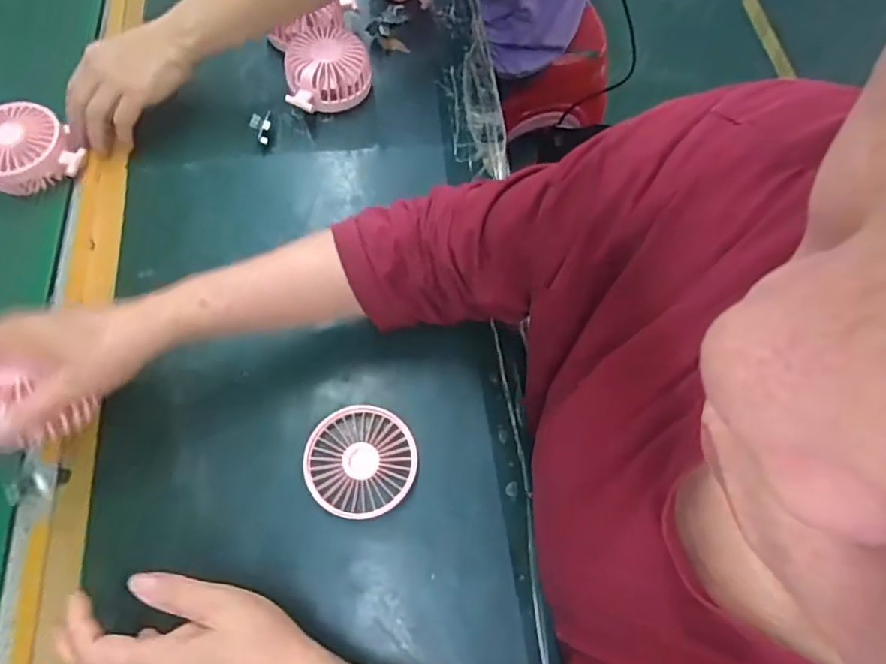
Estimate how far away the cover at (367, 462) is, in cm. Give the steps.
Opposite edges: (302, 460), (418, 460)
Actual size ≈ 9.5 cm
Size in the image = 418 - 302 = 116 px
Focal length ≈ 570 px
Depth = focal length * actual size / size in the image = 570 * 9.5 / 116 = 46.7 cm
